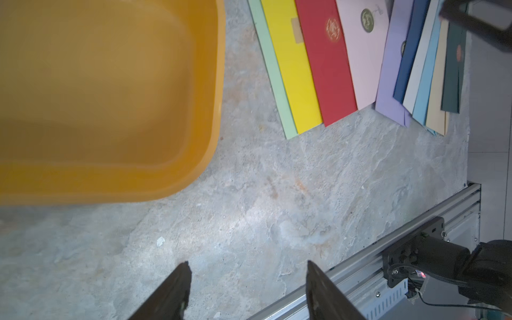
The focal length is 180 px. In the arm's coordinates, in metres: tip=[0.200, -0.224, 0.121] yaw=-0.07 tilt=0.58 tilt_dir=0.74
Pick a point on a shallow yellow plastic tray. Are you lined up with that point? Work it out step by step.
Shallow yellow plastic tray: pixel (112, 69)
Where the gripper would land: (207, 209)
Error right in the picture ≈ -0.079 m
Error up in the picture ≈ 0.124 m
Picture right, in the arm's axes = (cos(yaw), sin(yaw)) = (cos(-0.07), sin(-0.07)) = (0.998, -0.070)
Picture up, in the arm's axes = (-sin(yaw), cos(yaw)) = (0.070, 0.998)
Move = error right × picture right + error up × picture up = -0.079 × (0.998, -0.070) + 0.124 × (0.070, 0.998) = (-0.070, 0.129) m
Target = tip + move = (0.200, -0.224) + (-0.070, 0.129) = (0.130, -0.095) m
Distance to move = √((-0.070)² + 0.129²) = 0.147 m
Lined up (within 0.02 m)? 0.147 ≥ 0.02, so no
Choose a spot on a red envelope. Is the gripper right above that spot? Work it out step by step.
Red envelope: pixel (319, 17)
Where the gripper would land: (207, 209)
Error right in the picture ≈ 0.144 m
Error up in the picture ≈ 0.223 m
Picture right, in the arm's axes = (cos(yaw), sin(yaw)) = (cos(-0.07), sin(-0.07)) = (0.998, -0.070)
Picture up, in the arm's axes = (-sin(yaw), cos(yaw)) = (0.070, 0.998)
Move = error right × picture right + error up × picture up = 0.144 × (0.998, -0.070) + 0.223 × (0.070, 0.998) = (0.159, 0.212) m
Target = tip + move = (0.200, -0.224) + (0.159, 0.212) = (0.359, -0.012) m
Distance to move = √(0.159² + 0.212²) = 0.265 m
Lined up (within 0.02 m)? 0.265 ≥ 0.02, so no
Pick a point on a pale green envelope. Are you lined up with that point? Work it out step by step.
Pale green envelope: pixel (271, 63)
Where the gripper would land: (207, 209)
Error right in the picture ≈ 0.075 m
Error up in the picture ≈ 0.156 m
Picture right, in the arm's axes = (cos(yaw), sin(yaw)) = (cos(-0.07), sin(-0.07)) = (0.998, -0.070)
Picture up, in the arm's axes = (-sin(yaw), cos(yaw)) = (0.070, 0.998)
Move = error right × picture right + error up × picture up = 0.075 × (0.998, -0.070) + 0.156 × (0.070, 0.998) = (0.086, 0.150) m
Target = tip + move = (0.200, -0.224) + (0.086, 0.150) = (0.286, -0.074) m
Distance to move = √(0.086² + 0.150²) = 0.173 m
Lined up (within 0.02 m)? 0.173 ≥ 0.02, so no
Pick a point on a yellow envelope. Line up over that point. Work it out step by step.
Yellow envelope: pixel (280, 10)
Where the gripper would land: (207, 209)
Error right in the picture ≈ 0.086 m
Error up in the picture ≈ 0.215 m
Picture right, in the arm's axes = (cos(yaw), sin(yaw)) = (cos(-0.07), sin(-0.07)) = (0.998, -0.070)
Picture up, in the arm's axes = (-sin(yaw), cos(yaw)) = (0.070, 0.998)
Move = error right × picture right + error up × picture up = 0.086 × (0.998, -0.070) + 0.215 × (0.070, 0.998) = (0.101, 0.209) m
Target = tip + move = (0.200, -0.224) + (0.101, 0.209) = (0.301, -0.015) m
Distance to move = √(0.101² + 0.209²) = 0.232 m
Lined up before moving (within 0.02 m)? 0.232 ≥ 0.02, so no
